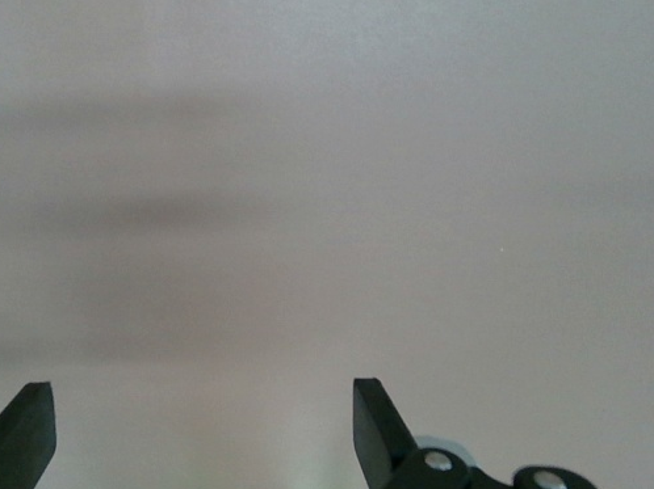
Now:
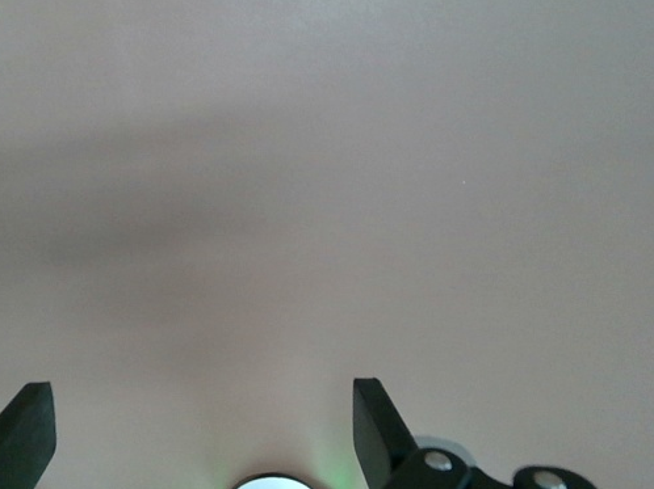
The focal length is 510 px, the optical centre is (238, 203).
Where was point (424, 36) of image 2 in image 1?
[482, 93]
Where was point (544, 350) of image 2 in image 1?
[556, 430]
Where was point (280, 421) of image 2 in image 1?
[270, 472]
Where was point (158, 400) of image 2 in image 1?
[143, 437]
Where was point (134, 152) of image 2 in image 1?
[153, 177]
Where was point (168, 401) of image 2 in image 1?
[154, 440]
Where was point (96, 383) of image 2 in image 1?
[79, 412]
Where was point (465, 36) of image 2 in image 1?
[525, 99]
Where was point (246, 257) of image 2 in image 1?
[258, 301]
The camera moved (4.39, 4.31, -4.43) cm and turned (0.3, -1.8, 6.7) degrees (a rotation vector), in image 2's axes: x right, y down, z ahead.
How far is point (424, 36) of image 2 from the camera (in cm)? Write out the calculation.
Same point in image 1: (482, 93)
Lens distortion: small
With the camera's turn undone = (482, 93) rotated by (-0.3, 1.8, -6.7) degrees = (487, 65)
Disparity in x = 487 - 424 = 63 px
Pixels from centre = 487 - 238 = 249 px
Depth = (focal length * move right - pixels from centre * move ahead) / disparity = (510 * 4.39 - 249 * (-4.43)) / 63 = (2238.9 - (-1103.07)) / 63 = 3341.97 / 63 = 53.0 cm
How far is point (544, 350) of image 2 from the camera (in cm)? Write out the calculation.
Same point in image 1: (556, 430)
Lens distortion: small
With the camera's turn undone = (556, 430) rotated by (-0.3, 1.8, -6.7) degrees = (605, 398)
Disparity in x = 605 - 544 = 61 px
Pixels from centre = 605 - 238 = 367 px
Depth = (focal length * move right - pixels from centre * move ahead) / disparity = (510 * 4.39 - 367 * (-4.43)) / 61 = (2238.9 - (-1625.81)) / 61 = 3864.71 / 61 = 63.4 cm
